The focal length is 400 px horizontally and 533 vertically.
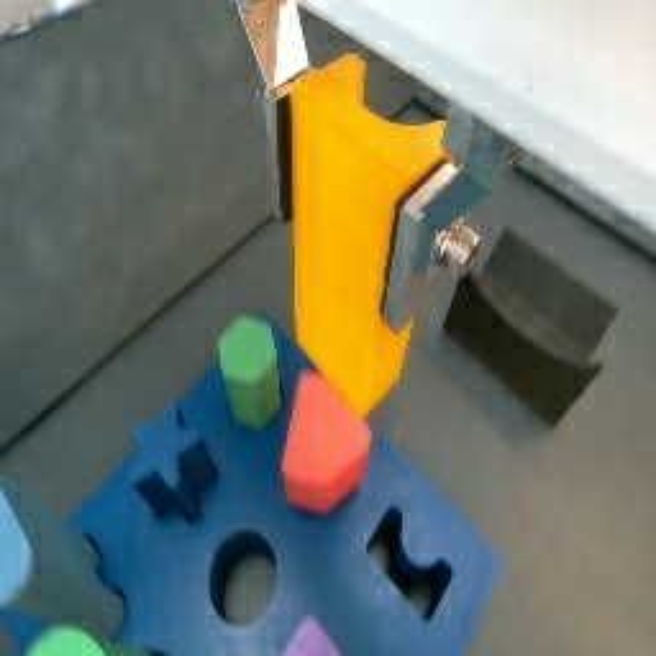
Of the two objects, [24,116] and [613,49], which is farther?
[24,116]

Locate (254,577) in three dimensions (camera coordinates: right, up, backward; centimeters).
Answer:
(-4.9, -13.9, -29.9)

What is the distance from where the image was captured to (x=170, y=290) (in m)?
0.406

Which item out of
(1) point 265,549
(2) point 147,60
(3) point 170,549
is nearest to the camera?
(3) point 170,549

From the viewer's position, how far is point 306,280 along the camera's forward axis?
0.167m

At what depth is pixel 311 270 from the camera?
16.1cm

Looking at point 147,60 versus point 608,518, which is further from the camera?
point 147,60

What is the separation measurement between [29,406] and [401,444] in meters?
0.325

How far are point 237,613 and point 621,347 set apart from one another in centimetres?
40.3

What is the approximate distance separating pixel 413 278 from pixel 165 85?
36.9cm

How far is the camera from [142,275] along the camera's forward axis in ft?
1.283

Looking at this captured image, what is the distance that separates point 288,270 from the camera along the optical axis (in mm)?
438

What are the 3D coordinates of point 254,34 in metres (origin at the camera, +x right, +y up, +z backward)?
(-0.019, 0.066, -0.119)

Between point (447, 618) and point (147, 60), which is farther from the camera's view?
point (147, 60)

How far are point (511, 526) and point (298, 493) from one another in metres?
0.186

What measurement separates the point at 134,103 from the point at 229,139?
9.5cm

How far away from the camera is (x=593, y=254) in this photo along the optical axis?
17.85 inches

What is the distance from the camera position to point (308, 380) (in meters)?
0.260

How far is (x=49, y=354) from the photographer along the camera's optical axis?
0.352 metres

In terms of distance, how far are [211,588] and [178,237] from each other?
0.258 m

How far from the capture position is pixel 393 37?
8.2cm

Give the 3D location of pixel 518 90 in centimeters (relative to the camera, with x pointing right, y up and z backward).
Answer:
(3.4, 3.1, -6.9)

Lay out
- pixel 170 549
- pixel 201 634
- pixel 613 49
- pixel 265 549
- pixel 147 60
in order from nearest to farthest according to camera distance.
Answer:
pixel 613 49 < pixel 201 634 < pixel 170 549 < pixel 265 549 < pixel 147 60
